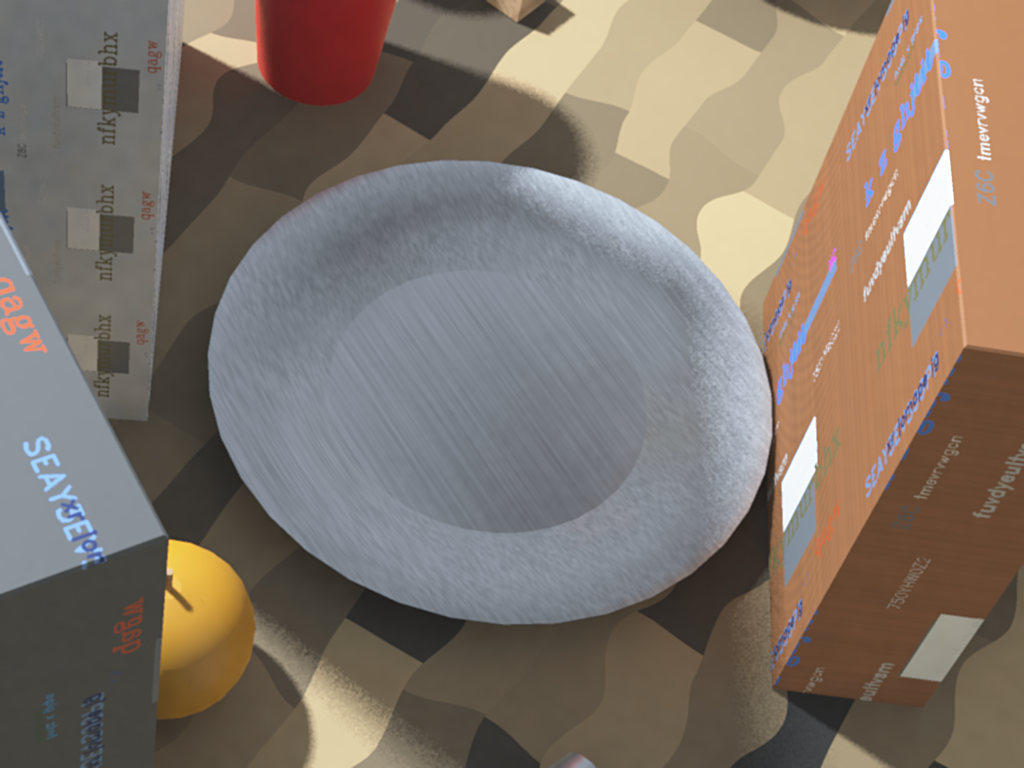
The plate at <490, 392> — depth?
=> 822 mm
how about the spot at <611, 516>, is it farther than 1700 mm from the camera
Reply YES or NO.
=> NO
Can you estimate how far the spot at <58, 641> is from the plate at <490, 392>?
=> 390 mm
